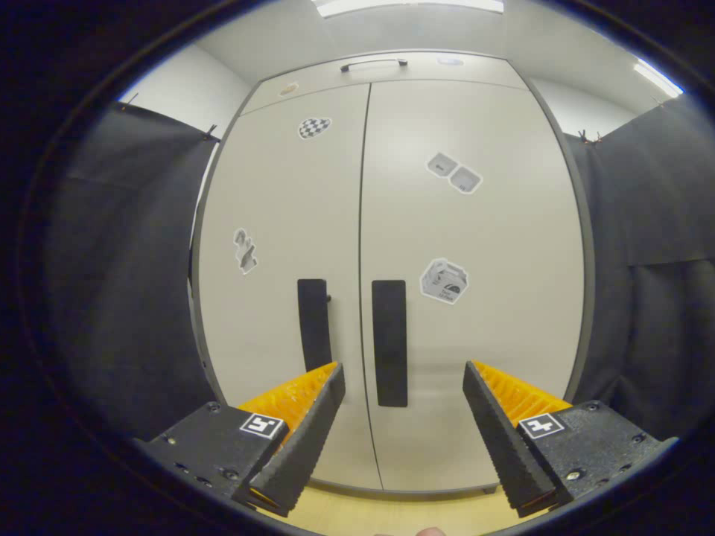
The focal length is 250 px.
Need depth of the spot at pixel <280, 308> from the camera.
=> 27.1 cm
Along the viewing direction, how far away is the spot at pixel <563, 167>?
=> 19.0 cm
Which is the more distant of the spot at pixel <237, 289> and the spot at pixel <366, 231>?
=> the spot at pixel <237, 289>
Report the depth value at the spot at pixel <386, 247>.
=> 24.4 cm
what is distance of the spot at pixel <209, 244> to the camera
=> 31.2 cm
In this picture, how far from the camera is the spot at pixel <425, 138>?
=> 23.9 cm
